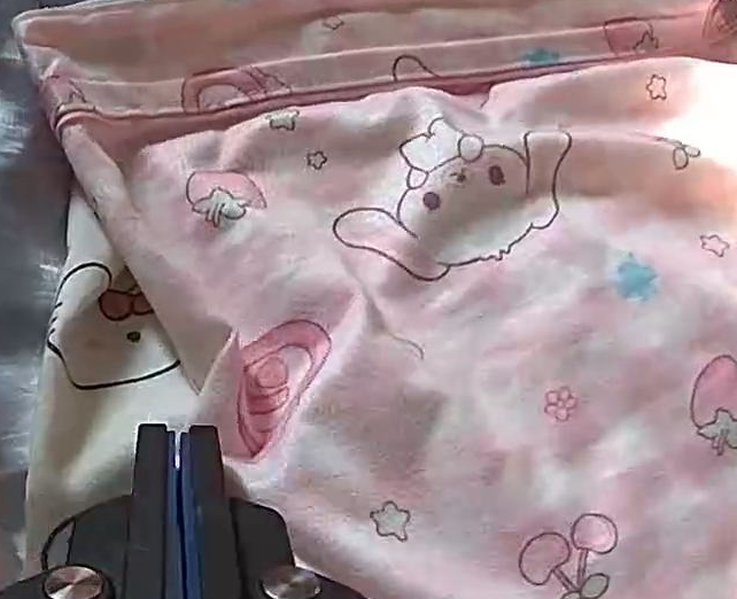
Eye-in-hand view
Input: For this image, determine the depth of the point at 551,426. A rough figure will do.
Output: Approx. 14 centimeters
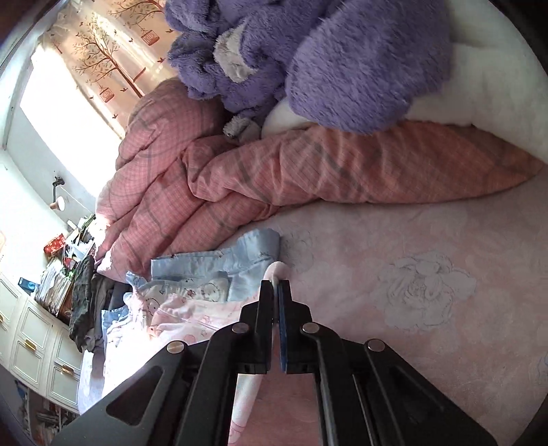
Input: For this image, determine the depth of the point at 238,61. A rough figure will do.
Output: Approx. 21 centimeters
